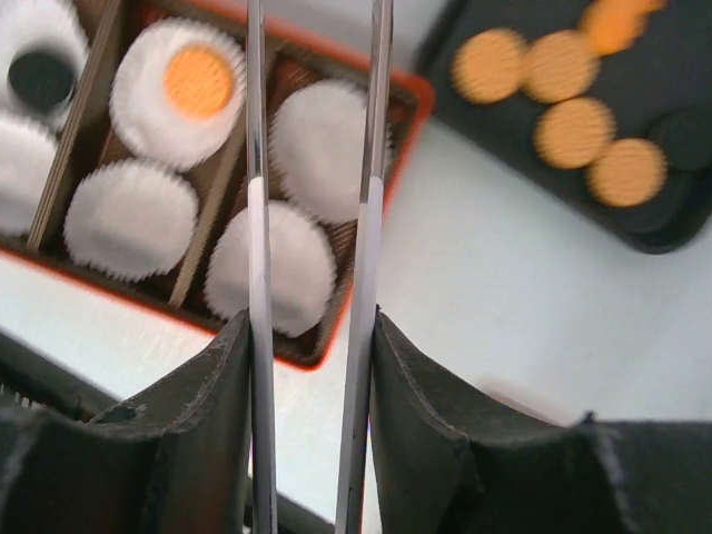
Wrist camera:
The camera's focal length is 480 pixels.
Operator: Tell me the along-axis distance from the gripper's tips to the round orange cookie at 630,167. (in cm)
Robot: approximately 19.0 centimetres
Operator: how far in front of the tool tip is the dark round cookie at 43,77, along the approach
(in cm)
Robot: approximately 23.8 centimetres
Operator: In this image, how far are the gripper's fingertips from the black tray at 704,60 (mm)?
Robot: approximately 383 millimetres
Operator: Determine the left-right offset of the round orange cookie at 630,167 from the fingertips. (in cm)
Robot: right 22.8 centimetres
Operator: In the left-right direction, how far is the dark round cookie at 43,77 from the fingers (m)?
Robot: left 0.193 metres
